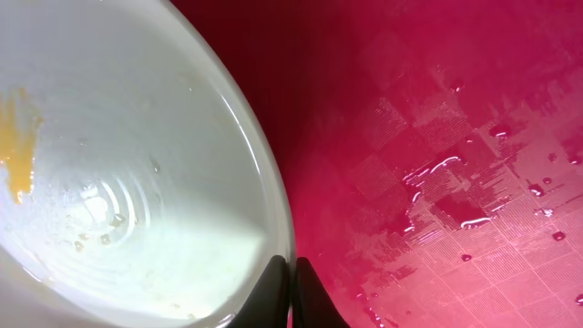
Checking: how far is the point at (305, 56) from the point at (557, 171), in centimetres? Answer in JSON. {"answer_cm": 7.8}
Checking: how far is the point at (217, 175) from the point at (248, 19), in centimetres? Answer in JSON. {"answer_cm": 5.0}
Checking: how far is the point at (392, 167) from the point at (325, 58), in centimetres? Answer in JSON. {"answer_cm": 3.9}
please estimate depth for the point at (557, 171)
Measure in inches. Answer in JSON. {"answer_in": 3.2}
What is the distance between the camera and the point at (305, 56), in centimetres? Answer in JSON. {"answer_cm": 8.6}
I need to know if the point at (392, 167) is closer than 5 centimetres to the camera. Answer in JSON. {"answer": false}
